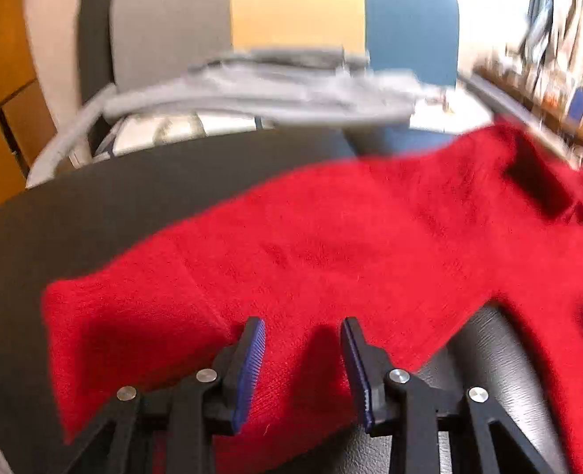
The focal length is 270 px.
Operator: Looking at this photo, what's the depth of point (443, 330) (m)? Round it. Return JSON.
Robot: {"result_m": 0.13}
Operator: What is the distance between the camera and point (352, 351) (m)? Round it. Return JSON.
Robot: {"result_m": 0.09}
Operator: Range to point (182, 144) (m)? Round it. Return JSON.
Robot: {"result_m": 0.29}
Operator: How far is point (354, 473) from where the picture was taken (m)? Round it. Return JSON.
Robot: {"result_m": 0.09}
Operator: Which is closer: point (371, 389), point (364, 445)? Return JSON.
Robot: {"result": "point (371, 389)"}
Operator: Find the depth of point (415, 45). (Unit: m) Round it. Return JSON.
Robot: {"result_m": 0.63}
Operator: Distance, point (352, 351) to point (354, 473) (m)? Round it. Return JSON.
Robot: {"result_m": 0.07}
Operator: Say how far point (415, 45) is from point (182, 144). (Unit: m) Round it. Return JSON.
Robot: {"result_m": 0.80}
